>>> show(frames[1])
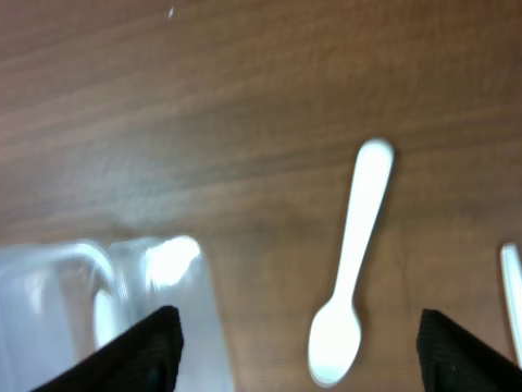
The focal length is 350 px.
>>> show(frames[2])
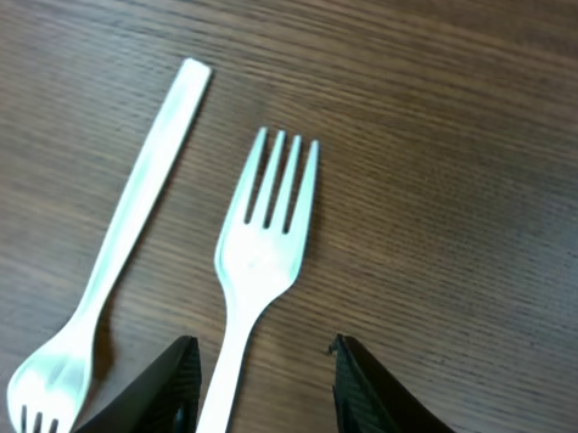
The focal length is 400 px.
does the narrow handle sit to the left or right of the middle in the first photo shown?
Right
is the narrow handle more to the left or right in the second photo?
Left
